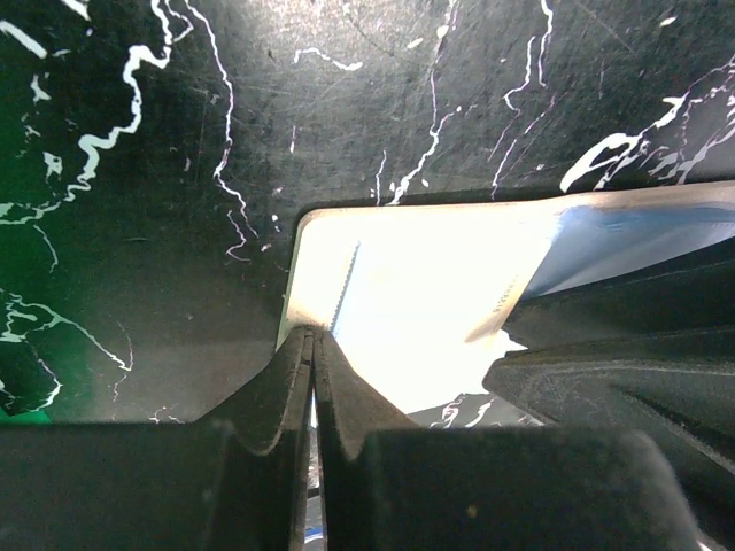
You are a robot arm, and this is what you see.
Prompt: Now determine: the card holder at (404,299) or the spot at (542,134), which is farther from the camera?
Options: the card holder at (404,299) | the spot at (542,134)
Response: the card holder at (404,299)

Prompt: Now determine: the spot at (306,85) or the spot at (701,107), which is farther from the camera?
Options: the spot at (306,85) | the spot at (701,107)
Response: the spot at (701,107)

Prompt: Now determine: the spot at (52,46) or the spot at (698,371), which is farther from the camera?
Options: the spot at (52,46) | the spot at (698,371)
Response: the spot at (698,371)

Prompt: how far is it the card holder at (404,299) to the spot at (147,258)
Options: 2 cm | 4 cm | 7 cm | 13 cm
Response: 7 cm

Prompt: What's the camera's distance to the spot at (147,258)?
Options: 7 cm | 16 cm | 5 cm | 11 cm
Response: 11 cm

